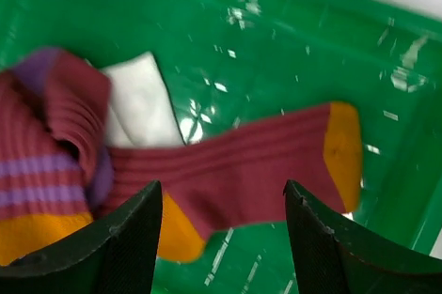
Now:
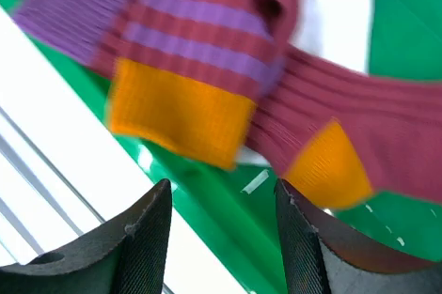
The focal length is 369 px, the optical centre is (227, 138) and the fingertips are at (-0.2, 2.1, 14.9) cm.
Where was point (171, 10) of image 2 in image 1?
[7, 172]
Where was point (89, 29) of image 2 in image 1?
out of view
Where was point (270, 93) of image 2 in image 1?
[111, 193]
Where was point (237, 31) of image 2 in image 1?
[51, 172]
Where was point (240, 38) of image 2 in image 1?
[56, 176]
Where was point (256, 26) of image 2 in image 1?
[63, 163]
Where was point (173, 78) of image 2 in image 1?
[28, 220]
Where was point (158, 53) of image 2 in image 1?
[10, 206]
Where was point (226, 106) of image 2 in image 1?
[71, 225]
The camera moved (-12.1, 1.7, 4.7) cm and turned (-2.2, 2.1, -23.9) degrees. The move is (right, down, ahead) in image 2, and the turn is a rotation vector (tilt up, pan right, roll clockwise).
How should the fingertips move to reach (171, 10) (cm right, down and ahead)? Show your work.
In image 1: (7, 172)
Lens distortion: small
With the camera's turn undone = (7, 172) rotated by (2.2, -2.1, 23.9) degrees = (-4, 62)
Shift in x = -4 - 171 = -175 px
Pixels from centre = -4 - 227 = -231 px
Depth = (focal length · move right - pixels from centre · move ahead) / shift = (369 · (-12.1) - (-231) · 4.7) / (-175) = (-4464.9 - (-1085.7)) / (-175) = -3379.2 / (-175) = 19.3 cm
Right of the camera = (x - centre x) · depth / focal length = (171 - 227) · 19.3 / 369 = -2.9 cm
Down from the camera = (y - centre y) · depth / focal length = (10 - 138) · 19.3 / 369 = -6.7 cm
Offset = (right, down, depth) - fingertips = (-2.9, -6.7, 19.3) - (-0.2, 2.1, 14.9) = (-2.7, -8.8, 4.4) cm
Between the fingers? no
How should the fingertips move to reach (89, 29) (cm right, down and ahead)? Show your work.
In image 1: out of view, so can't triangulate
Depth ≈ 18.7 cm
Right of the camera = (x - centre x) · depth / focal length = (89 - 227) · 18.7 / 369 = -7.0 cm
Down from the camera = (y - centre y) · depth / focal length = (29 - 138) · 18.7 / 369 = -5.5 cm
Offset = (right, down, depth) - fingertips = (-7.0, -5.5, 18.7) - (-0.2, 2.1, 14.9) = (-6.8, -7.6, 3.8) cm
Between the fingers? no
